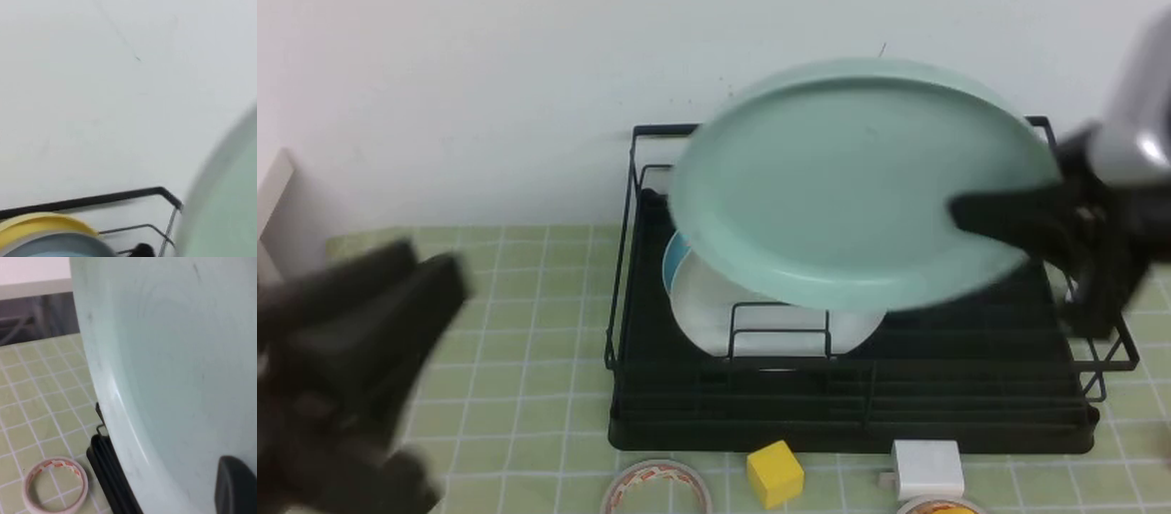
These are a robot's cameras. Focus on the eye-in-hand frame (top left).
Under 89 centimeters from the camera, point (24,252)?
Yes.
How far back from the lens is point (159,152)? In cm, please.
Point (159,152) sits about 76.3 centimeters away.
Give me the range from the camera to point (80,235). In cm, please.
The camera is 54.0 centimeters from point (80,235).
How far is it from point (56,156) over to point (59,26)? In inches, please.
Around 6.0 inches, point to point.
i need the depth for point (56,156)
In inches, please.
The depth is 26.9 inches.
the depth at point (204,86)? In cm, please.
That's 75.3 centimeters.
